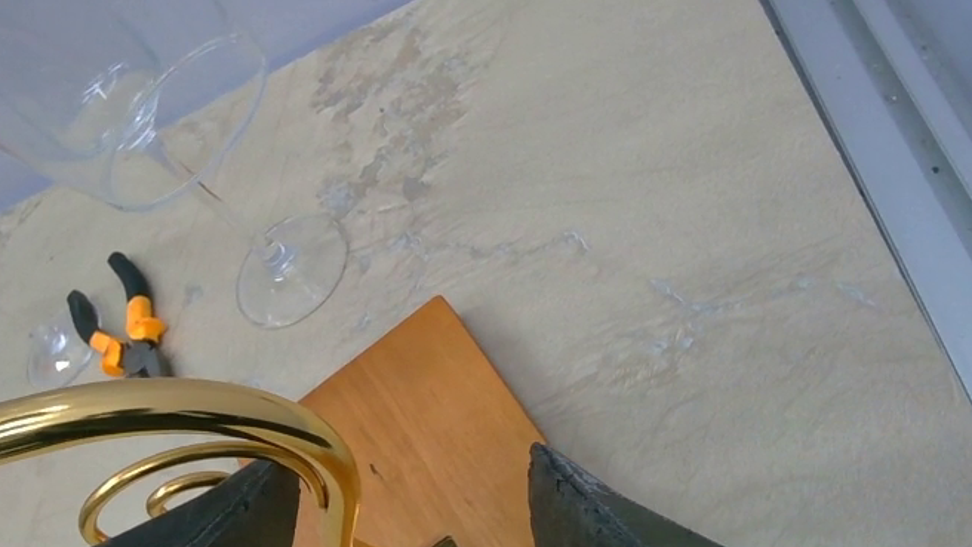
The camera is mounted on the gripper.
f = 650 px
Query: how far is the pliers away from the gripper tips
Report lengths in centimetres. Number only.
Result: 28.5
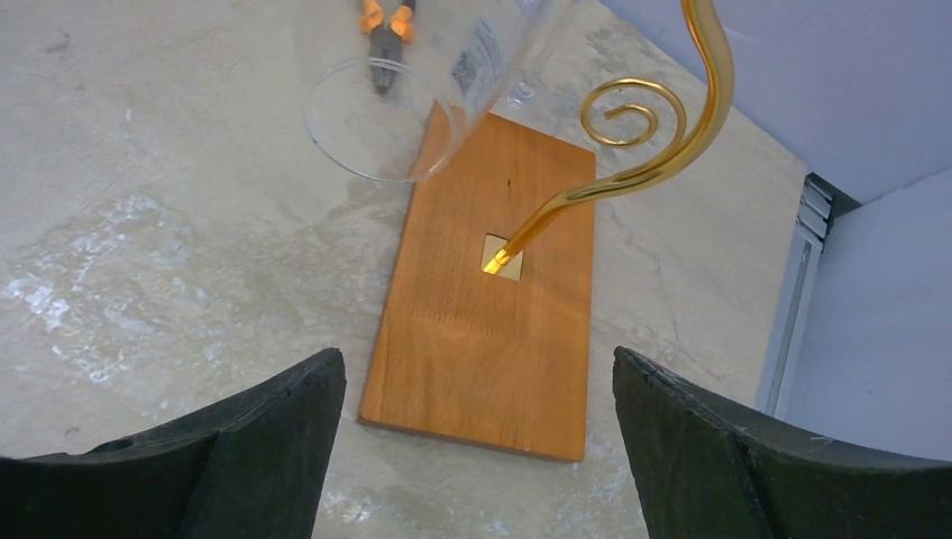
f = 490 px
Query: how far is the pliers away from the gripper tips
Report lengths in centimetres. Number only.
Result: 28.0
